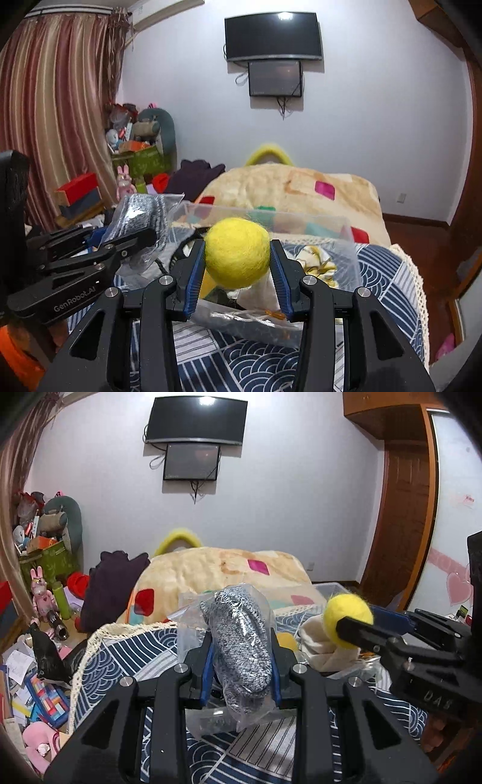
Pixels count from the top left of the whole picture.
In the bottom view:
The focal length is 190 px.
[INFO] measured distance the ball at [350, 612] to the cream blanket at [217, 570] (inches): 22.5
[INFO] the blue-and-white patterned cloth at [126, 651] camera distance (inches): 8.6
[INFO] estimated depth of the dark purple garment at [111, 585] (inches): 20.7
